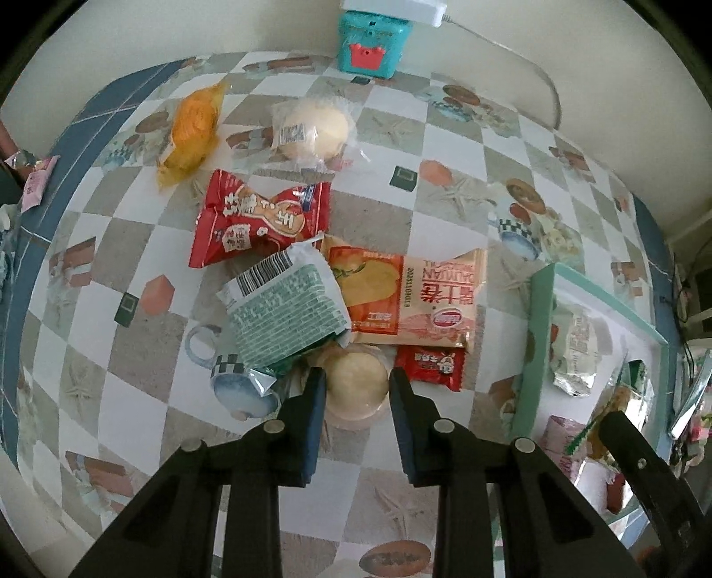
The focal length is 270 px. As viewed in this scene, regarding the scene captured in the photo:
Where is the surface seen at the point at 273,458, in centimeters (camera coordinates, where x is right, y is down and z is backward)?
(-2.3, 4.3, -6.5)

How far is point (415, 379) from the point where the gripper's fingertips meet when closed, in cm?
5.0

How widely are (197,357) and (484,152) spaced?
32.1 centimetres

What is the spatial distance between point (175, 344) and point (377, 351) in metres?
0.14

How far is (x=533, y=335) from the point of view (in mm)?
174

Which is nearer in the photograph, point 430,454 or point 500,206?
point 430,454

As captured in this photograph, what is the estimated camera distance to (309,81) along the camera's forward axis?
24.0 centimetres

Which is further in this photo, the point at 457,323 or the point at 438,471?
the point at 457,323

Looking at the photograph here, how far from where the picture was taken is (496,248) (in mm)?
202

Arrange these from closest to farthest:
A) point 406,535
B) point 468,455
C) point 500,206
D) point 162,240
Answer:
point 468,455 < point 406,535 < point 162,240 < point 500,206

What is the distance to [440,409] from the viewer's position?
16.5cm

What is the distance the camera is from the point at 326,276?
0.14 m

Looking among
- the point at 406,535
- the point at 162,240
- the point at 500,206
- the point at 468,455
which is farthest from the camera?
the point at 500,206

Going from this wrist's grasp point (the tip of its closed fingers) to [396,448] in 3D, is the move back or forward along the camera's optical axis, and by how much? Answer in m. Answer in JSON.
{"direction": "forward", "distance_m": 0.025}

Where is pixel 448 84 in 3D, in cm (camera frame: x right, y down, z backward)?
(13.0, -30.5, -26.8)

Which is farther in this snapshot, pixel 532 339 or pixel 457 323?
pixel 532 339

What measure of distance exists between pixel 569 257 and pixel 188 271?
342 millimetres

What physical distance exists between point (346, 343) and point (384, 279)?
0.138 feet

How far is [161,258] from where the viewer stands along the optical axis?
0.17m

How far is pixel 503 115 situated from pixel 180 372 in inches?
17.92

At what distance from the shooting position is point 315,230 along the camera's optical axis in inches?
6.77

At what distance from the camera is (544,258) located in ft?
0.68

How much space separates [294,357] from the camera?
0.437 feet

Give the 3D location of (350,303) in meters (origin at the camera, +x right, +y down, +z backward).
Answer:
(-0.002, -0.001, -0.148)

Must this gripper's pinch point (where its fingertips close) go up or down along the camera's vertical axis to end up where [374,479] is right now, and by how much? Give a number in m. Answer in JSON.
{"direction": "down", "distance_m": 0.077}

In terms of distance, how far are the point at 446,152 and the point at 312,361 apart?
0.23 metres

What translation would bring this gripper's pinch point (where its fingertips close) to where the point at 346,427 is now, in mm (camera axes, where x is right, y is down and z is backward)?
(-4, 36, -16)
